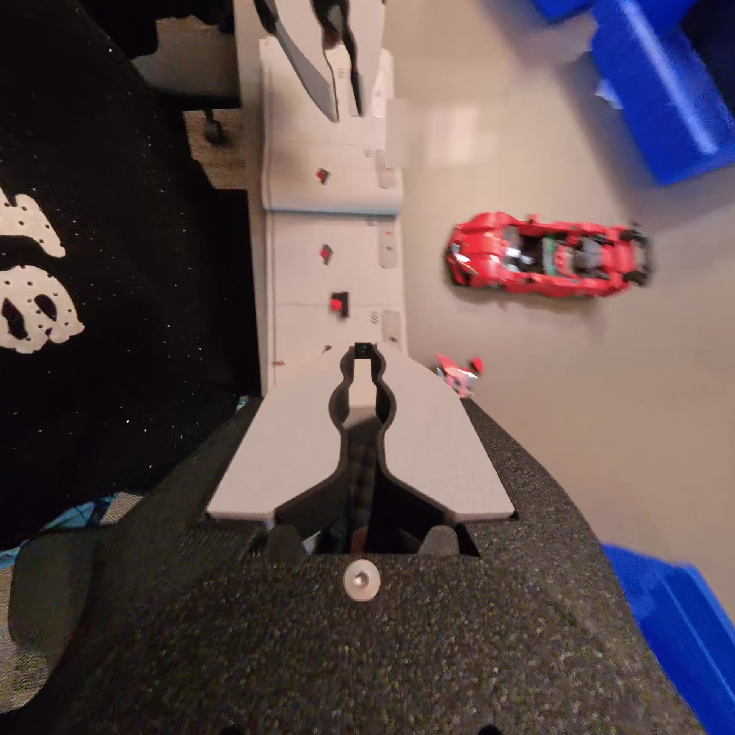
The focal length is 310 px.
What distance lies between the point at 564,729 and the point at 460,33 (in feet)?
1.71

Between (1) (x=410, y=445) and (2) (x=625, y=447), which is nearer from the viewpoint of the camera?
(1) (x=410, y=445)

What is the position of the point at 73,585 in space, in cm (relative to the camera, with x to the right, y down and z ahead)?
(-25.2, 18.7, 26.4)

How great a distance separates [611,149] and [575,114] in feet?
0.18

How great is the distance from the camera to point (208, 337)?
291 mm

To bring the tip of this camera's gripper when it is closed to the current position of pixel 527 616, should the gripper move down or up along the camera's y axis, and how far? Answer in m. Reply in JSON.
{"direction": "down", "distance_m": 0.046}

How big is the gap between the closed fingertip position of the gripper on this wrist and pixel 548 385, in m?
0.24

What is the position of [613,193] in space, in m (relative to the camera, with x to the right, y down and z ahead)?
(0.269, -0.191, 0.338)

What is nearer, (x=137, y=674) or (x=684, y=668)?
(x=137, y=674)

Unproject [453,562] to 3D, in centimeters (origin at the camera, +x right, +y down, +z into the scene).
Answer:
(1.5, 3.3, 5.2)

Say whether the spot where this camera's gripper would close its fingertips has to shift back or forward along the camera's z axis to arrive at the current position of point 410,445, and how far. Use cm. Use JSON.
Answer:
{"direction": "back", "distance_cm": 6.5}

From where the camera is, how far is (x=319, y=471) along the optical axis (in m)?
0.07

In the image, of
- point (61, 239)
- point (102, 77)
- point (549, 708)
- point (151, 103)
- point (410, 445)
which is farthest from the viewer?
point (151, 103)

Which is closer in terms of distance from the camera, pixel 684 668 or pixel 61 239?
pixel 61 239

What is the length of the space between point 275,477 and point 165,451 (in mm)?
274

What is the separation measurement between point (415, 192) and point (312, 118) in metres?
0.12

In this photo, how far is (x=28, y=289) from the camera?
155mm

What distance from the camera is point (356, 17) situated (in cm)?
19.0

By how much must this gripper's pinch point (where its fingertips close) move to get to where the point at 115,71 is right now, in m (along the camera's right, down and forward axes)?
(-0.176, -0.200, 0.073)

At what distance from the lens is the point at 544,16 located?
35.9 centimetres

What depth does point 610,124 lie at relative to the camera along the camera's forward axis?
13.76 inches

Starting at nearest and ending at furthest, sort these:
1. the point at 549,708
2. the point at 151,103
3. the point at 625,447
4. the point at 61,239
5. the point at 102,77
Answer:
the point at 549,708 < the point at 61,239 < the point at 102,77 < the point at 151,103 < the point at 625,447

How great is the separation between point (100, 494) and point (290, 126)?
1.188 feet

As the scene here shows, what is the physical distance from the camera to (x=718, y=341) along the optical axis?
32.7 centimetres

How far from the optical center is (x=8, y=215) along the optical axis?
15.0 cm

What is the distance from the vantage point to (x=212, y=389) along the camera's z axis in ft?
1.02

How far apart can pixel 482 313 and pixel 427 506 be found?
0.27 m
